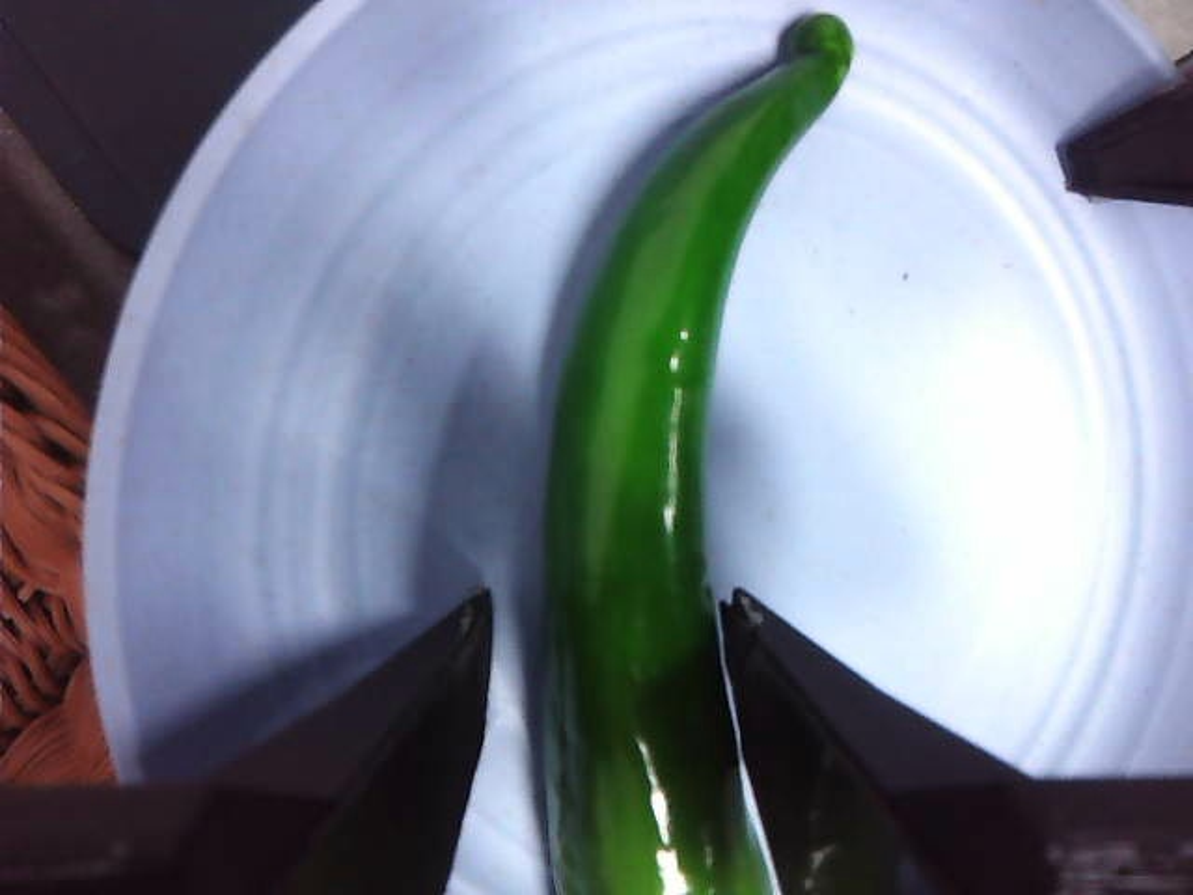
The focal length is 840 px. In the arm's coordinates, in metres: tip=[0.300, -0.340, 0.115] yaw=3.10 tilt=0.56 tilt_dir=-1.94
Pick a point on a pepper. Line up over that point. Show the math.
Pepper: pixel (655, 427)
Where the gripper would land: (610, 619)
Error right in the picture ~ 0.004 m
Error up in the picture ~ 0.027 m
Picture right, in the arm's axes = (cos(yaw), sin(yaw)) = (cos(3.10), sin(3.10)) = (-0.999, 0.042)
Picture up, in the arm's axes = (-sin(yaw), cos(yaw)) = (-0.042, -0.999)
Move = error right * picture right + error up * picture up = 0.004 * (-0.999, 0.042) + 0.027 * (-0.042, -0.999) = (-0.005, -0.027) m
Goal = tip + move = (0.300, -0.340) + (-0.005, -0.027) = (0.295, -0.367) m
Distance to move = sqrt((-0.005)**2 + (-0.027)**2) = 0.027 m
Lined up before moving (within 0.02 m)? 0.027 >= 0.02, so no
